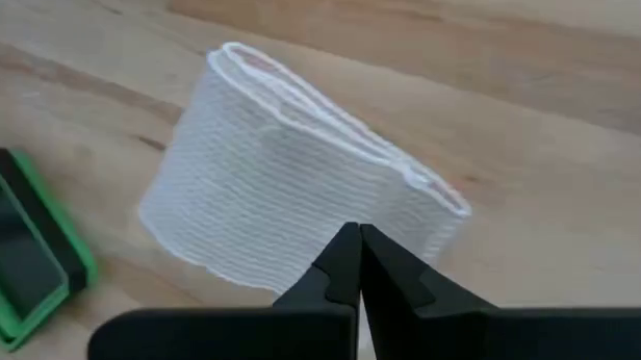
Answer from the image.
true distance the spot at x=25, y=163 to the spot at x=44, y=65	0.069m.
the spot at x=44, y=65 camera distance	0.209m.
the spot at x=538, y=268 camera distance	0.128m.
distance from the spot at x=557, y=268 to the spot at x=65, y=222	0.277m.
